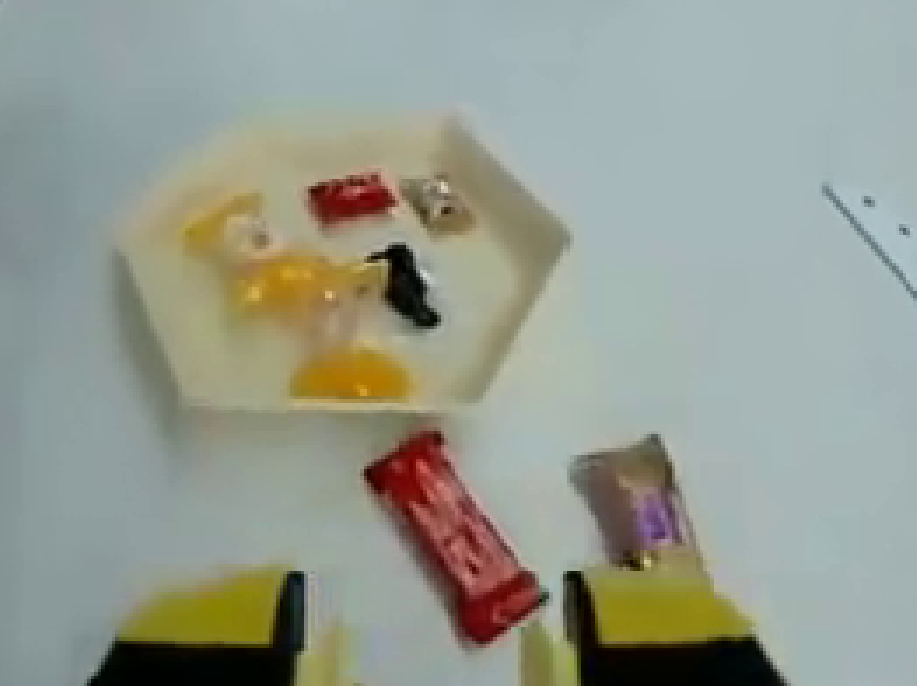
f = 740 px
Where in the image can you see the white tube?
can't see any white tube
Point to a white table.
(736,96)
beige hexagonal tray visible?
yes
